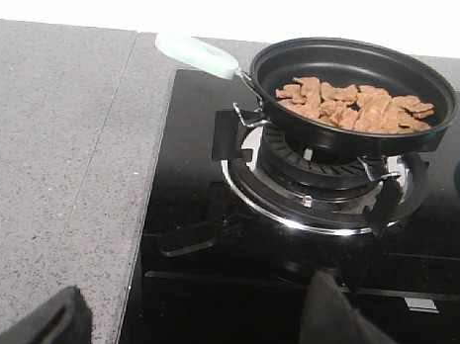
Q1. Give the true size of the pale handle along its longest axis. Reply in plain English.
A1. Along its longest axis, the pale handle measures 6.4 centimetres.

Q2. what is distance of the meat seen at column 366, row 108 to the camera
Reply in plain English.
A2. From the lens, the meat seen at column 366, row 108 is about 39.2 centimetres away.

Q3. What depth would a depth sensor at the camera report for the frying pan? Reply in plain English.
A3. The frying pan appears at a camera distance of 45.8 centimetres.

